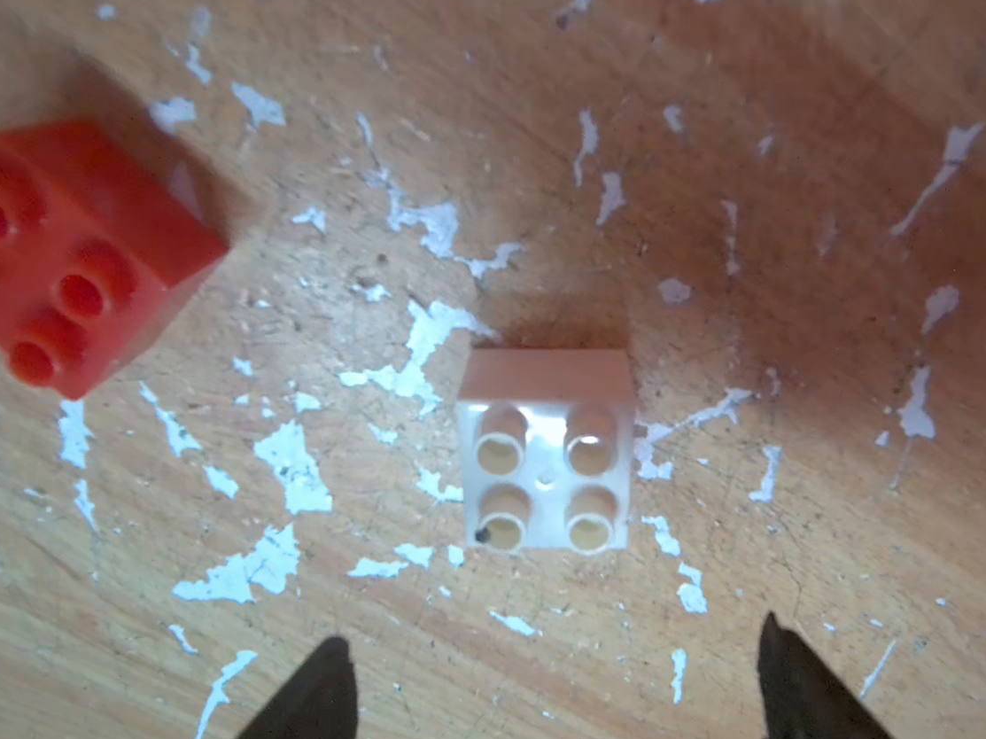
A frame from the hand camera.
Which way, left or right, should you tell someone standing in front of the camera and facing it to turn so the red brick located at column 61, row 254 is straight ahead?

Right

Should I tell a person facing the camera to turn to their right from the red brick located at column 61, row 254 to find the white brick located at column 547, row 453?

No

